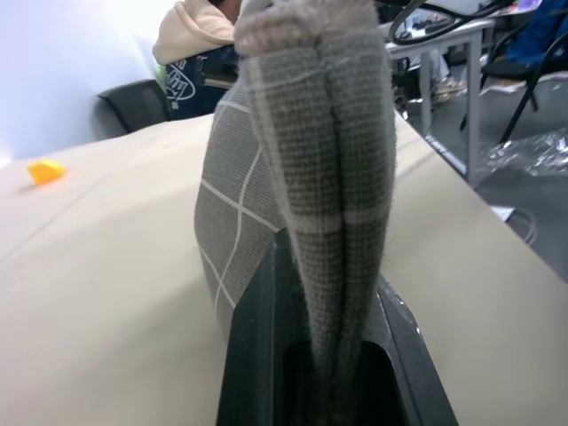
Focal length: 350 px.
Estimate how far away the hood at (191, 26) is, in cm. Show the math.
True span ~ 19.1 cm
Opposite edges: (159, 37), (224, 17)
Apparent span = sqrt((224 - 159)**2 + (37 - 17)**2) = 68 px
Depth = focal length * true span / apparent span = 350 * 19.1 / 68 = 98.3 cm
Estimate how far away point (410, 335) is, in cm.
6.5
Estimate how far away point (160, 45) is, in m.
0.988
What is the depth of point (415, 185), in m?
0.257
